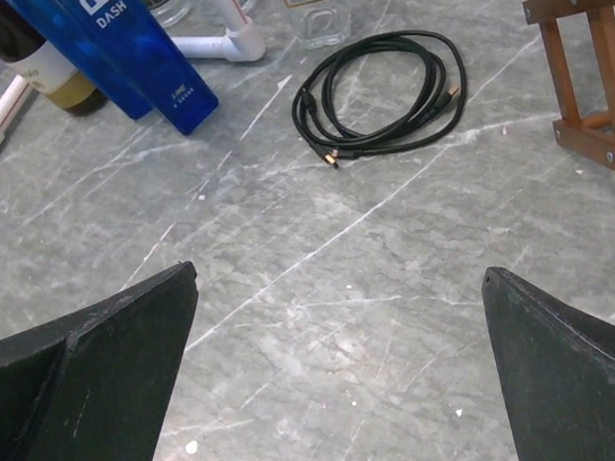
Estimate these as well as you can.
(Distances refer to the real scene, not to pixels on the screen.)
[request] What's the length of the vector from point (189, 339) to point (425, 339)? Answer in a sentence.
[reply] The distance from point (189, 339) to point (425, 339) is 21.4 cm.
[request] Check if point (307, 211) is closer to camera than point (368, 319). Yes or no?
[reply] No
[request] dist point (135, 51) to point (453, 128)? Answer in a sentence.
[reply] The segment joining point (135, 51) and point (453, 128) has a length of 32.3 cm.
[request] Distance from camera: which is greater, point (253, 394) or point (135, 51)? Answer in a sentence.
[reply] Between point (253, 394) and point (135, 51), the object deeper in the scene is point (135, 51).
[request] What's the depth to point (425, 339)? Answer in a sentence.
[reply] From the lens, point (425, 339) is about 38.2 cm away.
